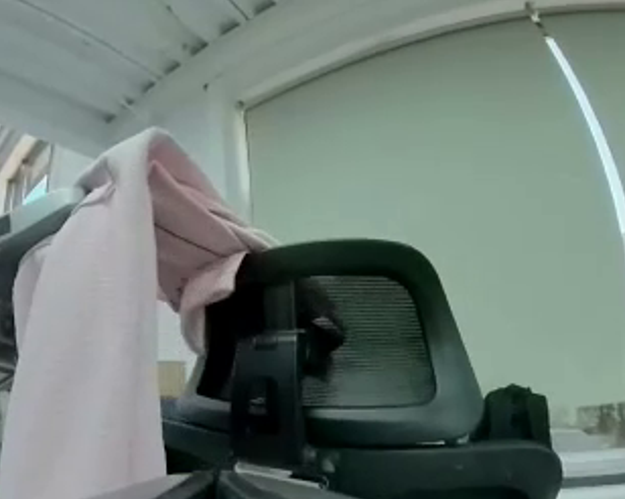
Between the spot at pixel <25, 173> and the chair near <376, 358>, what's the distance? Reply in plain English.
Answer:
The actual distance between the spot at pixel <25, 173> and the chair near <376, 358> is close to 691.5 cm.
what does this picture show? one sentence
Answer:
A pink cloth hangs beside a dark mesh-backed chair in a room with a big pale blind over the window.
Please determine whether the spot at pixel <483, 347> is closer to the camera than the spot at pixel <307, 284>.
Answer:
nope
When you look at this photo, can you tell me which of the two, the spot at pixel <406, 94> or the chair near <376, 358>, is positioned farther away from the camera that took it? Reply in plain English.
Answer:
Of the spot at pixel <406, 94> and the chair near <376, 358>, the more distant from the viewpoint is the spot at pixel <406, 94>.
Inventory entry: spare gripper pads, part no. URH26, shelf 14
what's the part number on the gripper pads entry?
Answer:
URH26
Between the spot at pixel <325, 443> and the spot at pixel <348, 311>, which is at greater depth? Reply in plain English.
Answer:
Given the spot at pixel <325, 443> and the spot at pixel <348, 311>, the farther one from the lens is the spot at pixel <348, 311>.
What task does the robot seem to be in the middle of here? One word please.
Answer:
Unclear
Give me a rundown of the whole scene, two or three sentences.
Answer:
The view looks up at a dark office-style chair with a mesh panel, in front of a large pale window blind. A light pink cloth is draped on the left, hanging down and reaching over toward the chair. A white ceiling shows at the top, and a bit of the outdoors is visible at the lower right.
